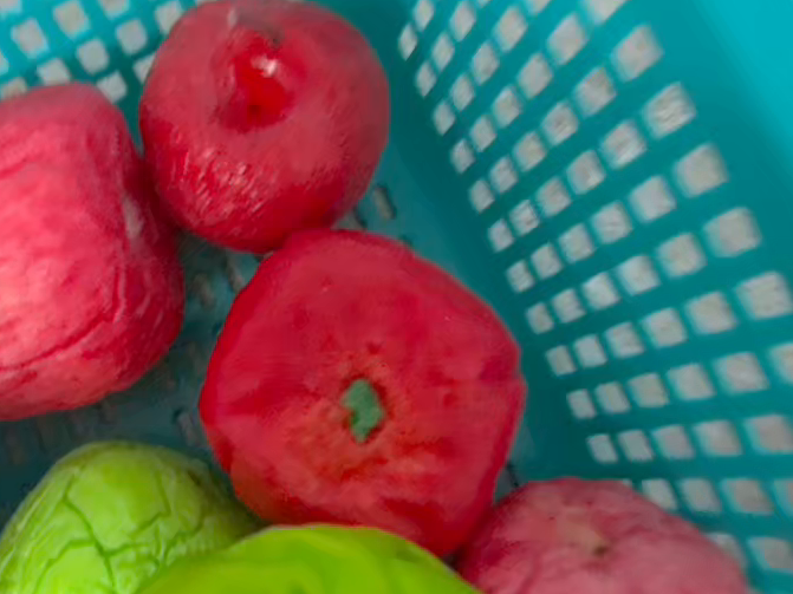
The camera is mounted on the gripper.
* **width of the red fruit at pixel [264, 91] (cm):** 6
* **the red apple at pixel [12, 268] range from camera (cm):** 16
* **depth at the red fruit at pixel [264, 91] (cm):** 18
